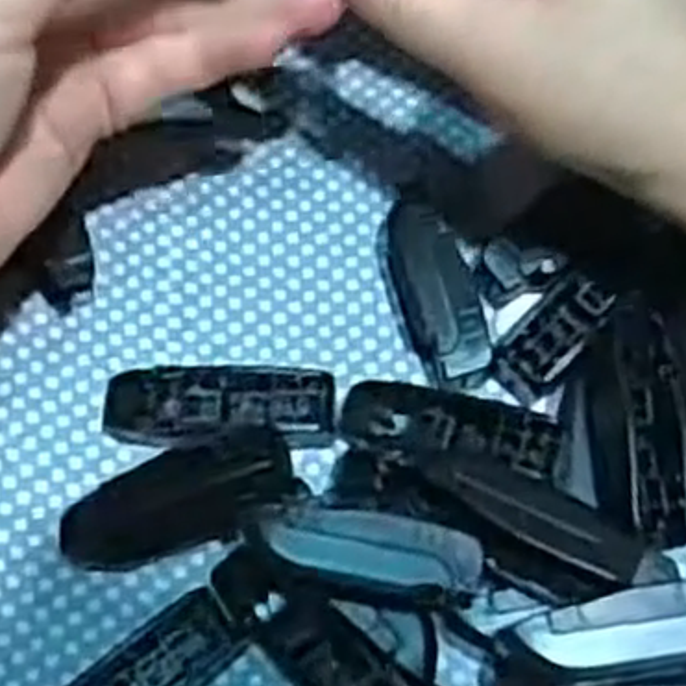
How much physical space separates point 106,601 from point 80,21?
13.7 centimetres

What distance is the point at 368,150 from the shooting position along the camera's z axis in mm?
358

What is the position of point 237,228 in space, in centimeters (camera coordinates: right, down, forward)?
(-2.9, -3.2, 34.9)

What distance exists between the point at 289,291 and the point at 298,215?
0.023 metres

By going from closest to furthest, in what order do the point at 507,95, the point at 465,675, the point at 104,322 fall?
1. the point at 507,95
2. the point at 465,675
3. the point at 104,322

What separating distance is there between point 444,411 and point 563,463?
0.104ft

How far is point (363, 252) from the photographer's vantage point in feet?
1.132

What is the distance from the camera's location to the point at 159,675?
30.0 cm

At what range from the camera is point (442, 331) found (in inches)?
12.64

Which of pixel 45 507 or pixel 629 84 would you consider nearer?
pixel 629 84

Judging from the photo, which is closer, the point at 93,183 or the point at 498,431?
the point at 498,431

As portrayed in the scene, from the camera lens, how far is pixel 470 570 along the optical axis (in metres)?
0.283

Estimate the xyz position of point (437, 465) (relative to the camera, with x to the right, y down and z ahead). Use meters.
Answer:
(0.023, 0.029, 0.310)

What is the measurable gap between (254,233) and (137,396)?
57 mm

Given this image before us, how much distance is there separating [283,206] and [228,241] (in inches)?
0.72

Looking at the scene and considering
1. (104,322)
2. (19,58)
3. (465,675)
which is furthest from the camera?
(104,322)

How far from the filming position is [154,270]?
344mm

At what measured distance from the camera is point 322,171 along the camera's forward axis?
1.166ft

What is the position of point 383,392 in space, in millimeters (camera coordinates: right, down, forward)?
(10, 12, 323)

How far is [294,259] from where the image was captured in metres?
0.345

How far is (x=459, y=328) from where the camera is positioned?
321 mm

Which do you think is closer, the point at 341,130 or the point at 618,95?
the point at 618,95

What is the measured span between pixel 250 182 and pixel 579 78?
0.380 ft
